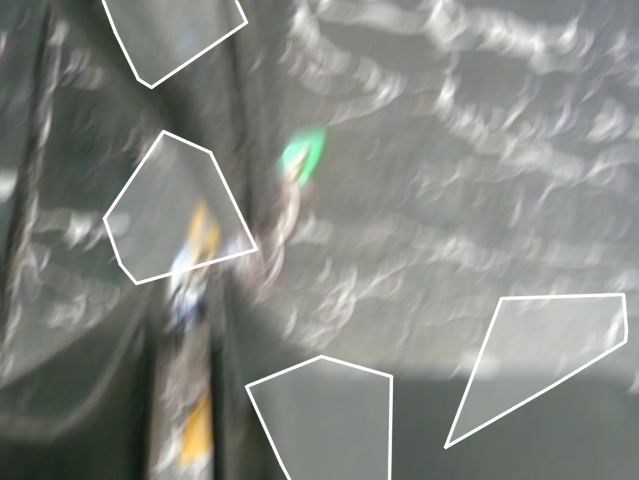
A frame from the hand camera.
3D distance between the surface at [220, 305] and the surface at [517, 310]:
23.7 centimeters
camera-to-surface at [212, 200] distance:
14.8 centimeters
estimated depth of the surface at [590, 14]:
39.0 centimeters
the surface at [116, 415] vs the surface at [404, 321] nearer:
the surface at [116, 415]
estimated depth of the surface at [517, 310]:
32.5 centimeters
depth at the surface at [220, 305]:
11.3 centimeters
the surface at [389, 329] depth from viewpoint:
31.0 centimeters
